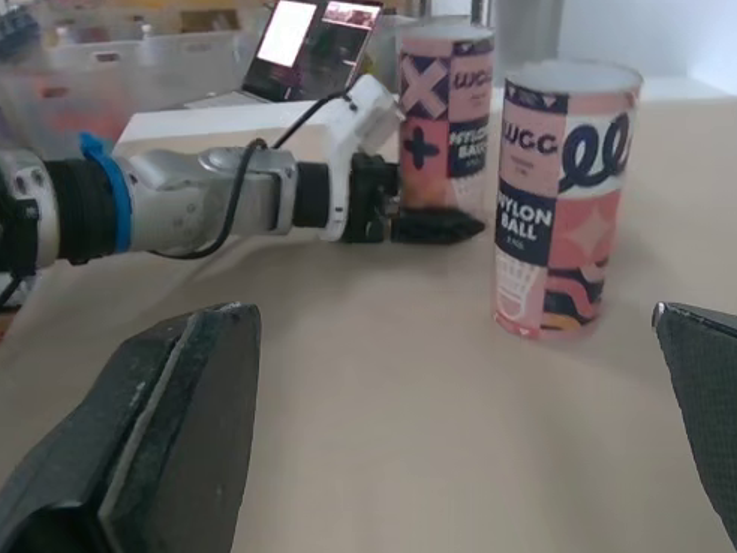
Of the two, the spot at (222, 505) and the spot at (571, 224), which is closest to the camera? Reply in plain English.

The spot at (222, 505) is nearer.

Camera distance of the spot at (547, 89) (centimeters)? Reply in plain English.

Close to 27.2 centimeters.

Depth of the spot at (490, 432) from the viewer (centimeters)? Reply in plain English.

28.6 centimeters from the camera.

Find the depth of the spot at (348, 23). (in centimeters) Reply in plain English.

I'd say 92.9 centimeters.

